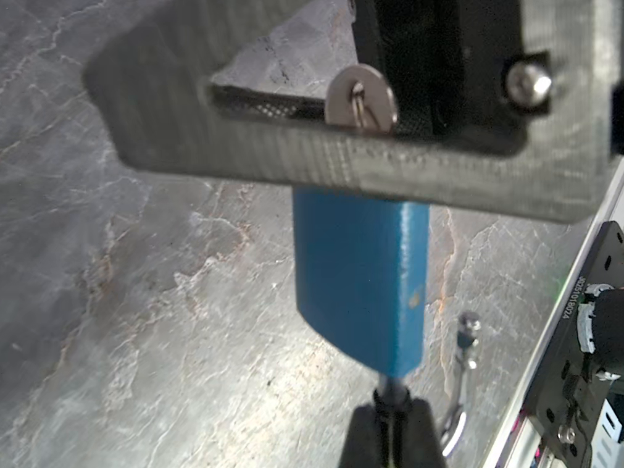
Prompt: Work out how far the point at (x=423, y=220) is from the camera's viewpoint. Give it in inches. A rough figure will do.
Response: 3 inches

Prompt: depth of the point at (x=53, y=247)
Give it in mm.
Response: 175 millimetres

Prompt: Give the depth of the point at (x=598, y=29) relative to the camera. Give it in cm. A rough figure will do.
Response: 5 centimetres

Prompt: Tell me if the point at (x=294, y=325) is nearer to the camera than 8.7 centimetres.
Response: no

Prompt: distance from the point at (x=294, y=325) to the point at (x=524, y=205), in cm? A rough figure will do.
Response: 16 centimetres

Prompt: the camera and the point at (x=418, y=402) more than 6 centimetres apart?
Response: yes

